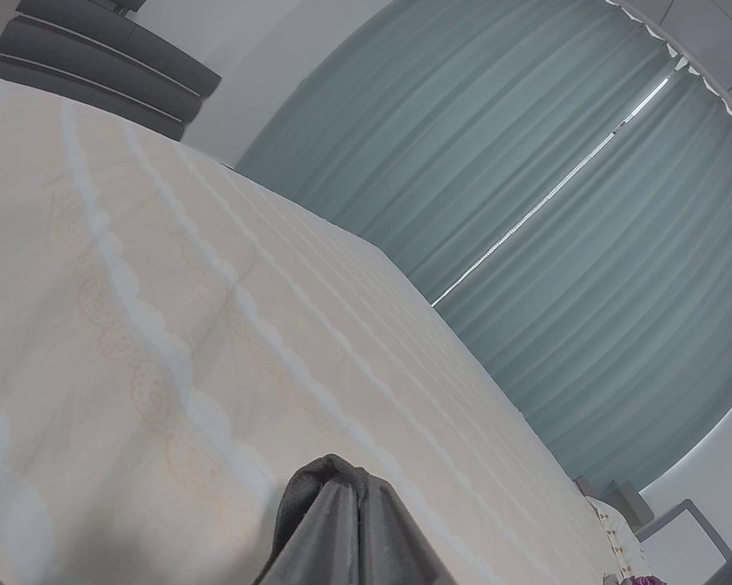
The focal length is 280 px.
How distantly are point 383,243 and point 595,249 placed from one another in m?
1.098

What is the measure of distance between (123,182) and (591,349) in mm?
1687

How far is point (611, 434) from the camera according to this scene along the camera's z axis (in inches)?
43.28

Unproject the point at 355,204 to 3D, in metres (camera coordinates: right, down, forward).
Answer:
(-0.061, -0.506, 1.596)

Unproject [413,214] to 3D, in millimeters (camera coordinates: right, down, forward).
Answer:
(250, -418, 1483)

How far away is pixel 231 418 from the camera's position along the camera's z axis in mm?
109

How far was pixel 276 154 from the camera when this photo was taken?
5.857 feet

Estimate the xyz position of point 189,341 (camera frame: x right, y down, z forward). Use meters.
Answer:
(-0.088, 0.022, 0.123)

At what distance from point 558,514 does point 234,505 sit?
622mm

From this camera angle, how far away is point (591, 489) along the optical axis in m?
1.036

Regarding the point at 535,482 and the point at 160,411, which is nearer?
the point at 160,411

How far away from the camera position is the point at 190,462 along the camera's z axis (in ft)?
0.260

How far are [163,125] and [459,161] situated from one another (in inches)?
64.68

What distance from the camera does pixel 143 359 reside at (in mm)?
96

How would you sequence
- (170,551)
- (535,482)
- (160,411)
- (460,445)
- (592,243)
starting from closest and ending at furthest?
1. (170,551)
2. (160,411)
3. (460,445)
4. (535,482)
5. (592,243)

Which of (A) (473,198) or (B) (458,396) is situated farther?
(A) (473,198)

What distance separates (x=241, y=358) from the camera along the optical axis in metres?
0.143

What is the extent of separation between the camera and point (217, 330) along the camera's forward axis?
0.477ft

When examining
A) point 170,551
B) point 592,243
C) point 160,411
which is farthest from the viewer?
point 592,243

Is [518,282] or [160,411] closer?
[160,411]

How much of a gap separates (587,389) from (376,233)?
1395 mm

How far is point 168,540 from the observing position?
0.052 metres

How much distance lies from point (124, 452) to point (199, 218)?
0.213 m
